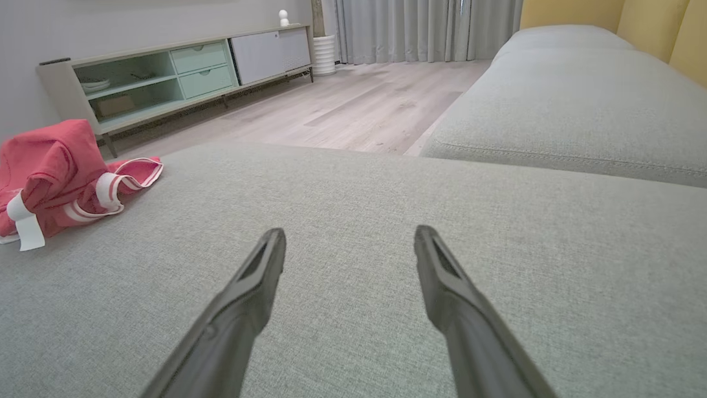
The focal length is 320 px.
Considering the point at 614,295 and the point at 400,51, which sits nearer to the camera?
the point at 614,295

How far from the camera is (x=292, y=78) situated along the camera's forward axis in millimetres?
3309

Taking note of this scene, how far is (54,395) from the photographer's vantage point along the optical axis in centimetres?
18.6

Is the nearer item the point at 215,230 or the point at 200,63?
the point at 215,230

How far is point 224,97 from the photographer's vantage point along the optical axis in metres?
2.473

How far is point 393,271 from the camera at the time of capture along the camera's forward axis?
0.231 metres

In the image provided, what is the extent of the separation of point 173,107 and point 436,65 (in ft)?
8.071

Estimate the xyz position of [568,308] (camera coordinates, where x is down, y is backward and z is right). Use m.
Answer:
(0.066, -0.190, 0.130)

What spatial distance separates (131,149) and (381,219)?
6.722 feet

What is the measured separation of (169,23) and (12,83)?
1002mm

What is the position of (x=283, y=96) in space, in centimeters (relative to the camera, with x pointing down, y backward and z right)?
(-85.6, -267.0, -58.3)

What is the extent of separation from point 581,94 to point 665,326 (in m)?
0.597

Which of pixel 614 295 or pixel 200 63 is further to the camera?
pixel 200 63

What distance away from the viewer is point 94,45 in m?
1.801

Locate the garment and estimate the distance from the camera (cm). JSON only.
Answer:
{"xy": [53, 176], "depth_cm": 29.3}

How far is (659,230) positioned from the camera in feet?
0.811

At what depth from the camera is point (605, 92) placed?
0.642 metres

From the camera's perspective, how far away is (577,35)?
1.563 meters
